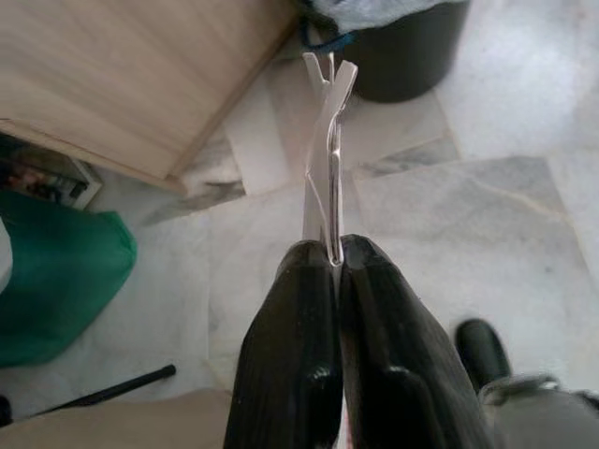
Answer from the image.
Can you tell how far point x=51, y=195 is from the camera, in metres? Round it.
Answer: 0.92 m
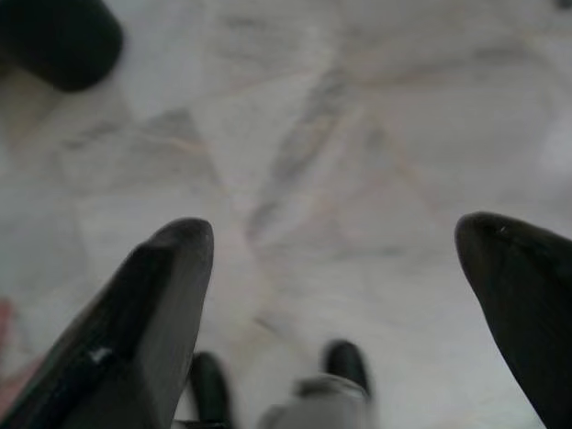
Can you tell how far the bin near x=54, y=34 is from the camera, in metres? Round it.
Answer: 0.75 m
